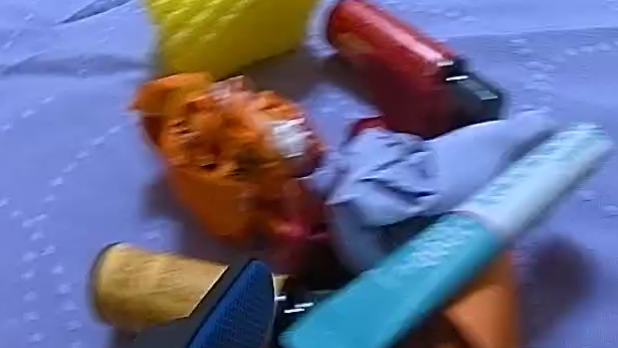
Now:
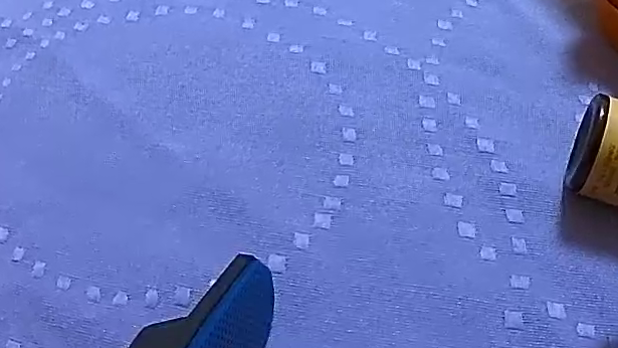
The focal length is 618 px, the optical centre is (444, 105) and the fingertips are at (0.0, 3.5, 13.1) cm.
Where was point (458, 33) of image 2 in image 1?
[66, 187]
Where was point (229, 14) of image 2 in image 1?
out of view
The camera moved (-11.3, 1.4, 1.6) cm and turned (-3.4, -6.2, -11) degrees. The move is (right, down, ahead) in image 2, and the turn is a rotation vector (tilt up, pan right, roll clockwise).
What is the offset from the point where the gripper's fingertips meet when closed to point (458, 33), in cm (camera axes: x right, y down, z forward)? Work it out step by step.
In image 1: (66, 187)
Lens distortion: too large to triangulate
Estimated depth ≈ 17.4 cm
Right of the camera = (x - centre x) · depth / focal length = (458 - 444) · 17.4 / 618 = 0.4 cm
Down from the camera = (y - centre y) · depth / focal length = (33 - 105) · 17.4 / 618 = -2.0 cm
From the fingertips = (right, down, depth) - fingertips = (0.4, -2.0, 17.4) - (0.0, 3.5, 13.1) = (0.4, -5.5, 4.3) cm
If I closed now, would that point be between the fingertips? no
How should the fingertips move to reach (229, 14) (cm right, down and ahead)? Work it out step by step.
In image 1: out of view, so can't triangulate
Estimated depth ≈ 16.7 cm
Right of the camera ≈ -6.1 cm
Down from the camera ≈ -2.6 cm
From the fingertips = (right, down, depth) - fingertips = (-6.1, -2.6, 16.7) - (0.0, 3.5, 13.1) = (-6.1, -6.1, 3.6) cm
If I closed now, would that point be between the fingertips? no
